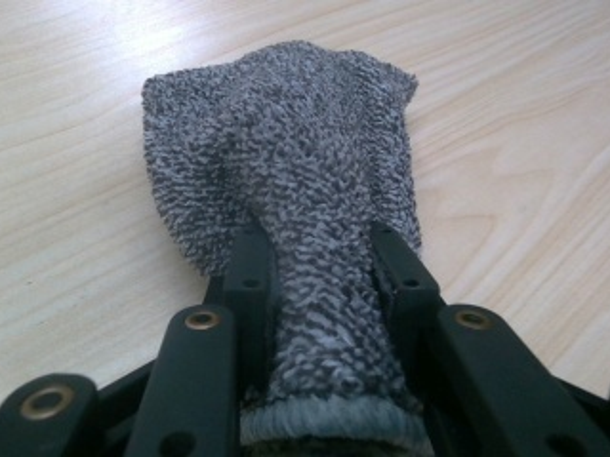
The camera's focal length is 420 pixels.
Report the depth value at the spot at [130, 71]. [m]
About 0.176 m.
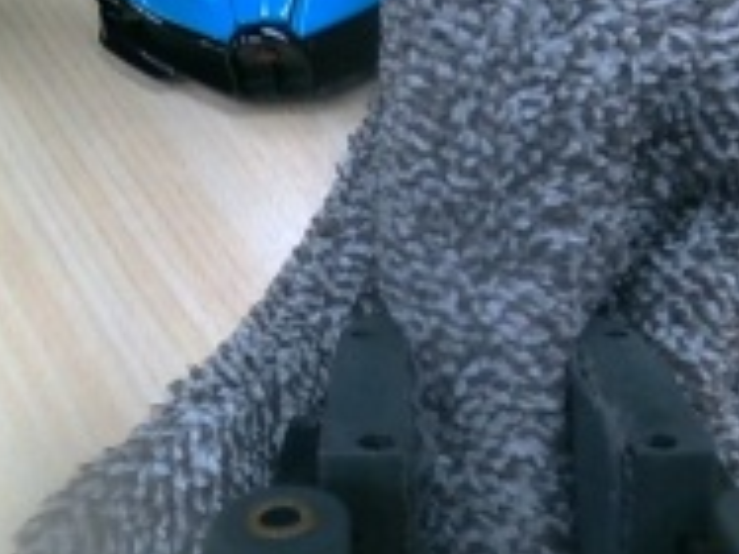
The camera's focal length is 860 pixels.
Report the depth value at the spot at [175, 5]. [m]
About 0.151 m.
